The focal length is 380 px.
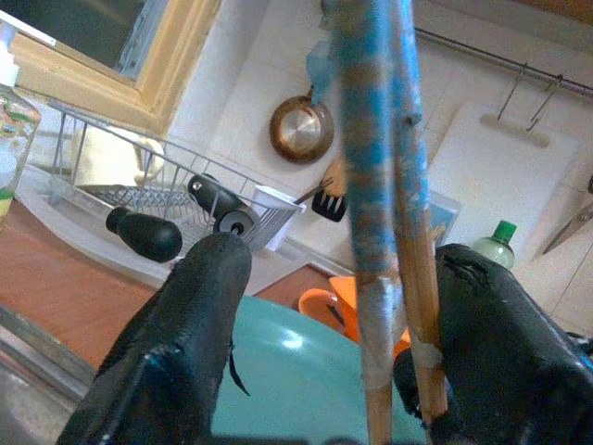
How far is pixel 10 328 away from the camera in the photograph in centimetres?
23.5

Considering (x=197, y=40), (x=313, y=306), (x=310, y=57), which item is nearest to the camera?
(x=313, y=306)

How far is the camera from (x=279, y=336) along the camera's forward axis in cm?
35.6

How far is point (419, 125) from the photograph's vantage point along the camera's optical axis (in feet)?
0.212

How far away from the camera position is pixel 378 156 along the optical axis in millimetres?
62

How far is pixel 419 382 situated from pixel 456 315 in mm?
23

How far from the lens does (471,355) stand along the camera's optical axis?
73 millimetres

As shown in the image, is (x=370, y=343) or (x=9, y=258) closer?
(x=370, y=343)

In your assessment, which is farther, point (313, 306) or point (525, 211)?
point (525, 211)

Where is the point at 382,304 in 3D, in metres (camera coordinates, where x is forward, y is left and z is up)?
(0.074, -0.016, -0.016)

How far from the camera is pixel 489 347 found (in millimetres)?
68

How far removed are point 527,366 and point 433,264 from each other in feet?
0.079

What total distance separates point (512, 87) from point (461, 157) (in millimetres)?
157

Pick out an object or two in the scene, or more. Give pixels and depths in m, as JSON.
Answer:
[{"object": "chopsticks", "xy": [375, 185], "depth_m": 0.065}]

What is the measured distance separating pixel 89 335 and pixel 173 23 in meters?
0.593

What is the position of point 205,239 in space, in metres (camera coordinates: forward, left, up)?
(0.095, 0.024, -0.004)

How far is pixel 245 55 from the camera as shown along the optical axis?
830 mm

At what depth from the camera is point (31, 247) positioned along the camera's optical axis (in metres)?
0.342
